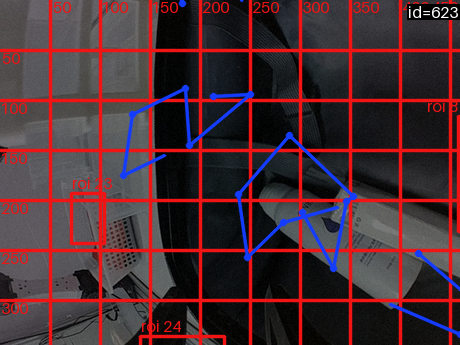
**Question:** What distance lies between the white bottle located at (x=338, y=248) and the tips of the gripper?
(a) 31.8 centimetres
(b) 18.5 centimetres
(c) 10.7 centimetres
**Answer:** c

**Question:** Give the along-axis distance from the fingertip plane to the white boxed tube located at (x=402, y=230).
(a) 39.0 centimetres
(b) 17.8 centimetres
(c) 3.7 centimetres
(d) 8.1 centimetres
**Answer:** c

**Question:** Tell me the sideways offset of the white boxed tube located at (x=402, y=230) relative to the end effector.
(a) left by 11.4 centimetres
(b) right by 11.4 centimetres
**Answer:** b

